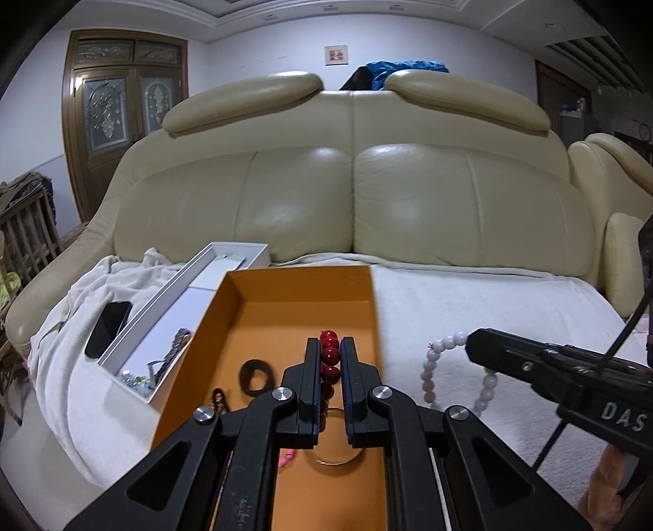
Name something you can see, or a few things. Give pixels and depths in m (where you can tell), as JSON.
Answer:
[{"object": "red bead bracelet", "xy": [329, 354]}, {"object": "open orange box", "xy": [367, 302]}, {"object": "white tray", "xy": [179, 319], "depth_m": 0.353}, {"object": "black ring", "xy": [255, 374]}, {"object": "cream leather sofa", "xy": [350, 188], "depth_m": 0.507}, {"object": "black phone", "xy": [108, 333]}]

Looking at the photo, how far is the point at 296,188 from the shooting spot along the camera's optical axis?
0.499m

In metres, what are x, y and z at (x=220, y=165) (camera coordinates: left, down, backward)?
(0.266, -0.289, -0.545)

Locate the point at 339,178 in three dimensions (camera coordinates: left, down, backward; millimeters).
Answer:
(-29, -217, -506)

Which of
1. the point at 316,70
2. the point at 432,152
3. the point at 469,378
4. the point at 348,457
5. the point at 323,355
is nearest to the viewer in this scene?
the point at 323,355

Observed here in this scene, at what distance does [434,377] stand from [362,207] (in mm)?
357

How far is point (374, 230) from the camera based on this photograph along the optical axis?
1.578 feet

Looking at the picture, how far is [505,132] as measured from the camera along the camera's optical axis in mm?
465

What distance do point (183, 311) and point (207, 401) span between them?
7.27 inches

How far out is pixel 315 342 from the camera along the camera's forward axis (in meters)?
0.118

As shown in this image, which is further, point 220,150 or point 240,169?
point 220,150

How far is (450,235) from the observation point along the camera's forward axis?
0.428 meters

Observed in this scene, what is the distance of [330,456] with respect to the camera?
0.628 feet

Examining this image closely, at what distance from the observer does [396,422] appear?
0.065 meters

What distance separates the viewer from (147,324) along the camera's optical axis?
326mm

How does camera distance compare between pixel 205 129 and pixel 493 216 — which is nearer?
pixel 493 216

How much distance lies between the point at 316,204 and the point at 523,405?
0.489m

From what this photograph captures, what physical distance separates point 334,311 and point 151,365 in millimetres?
260
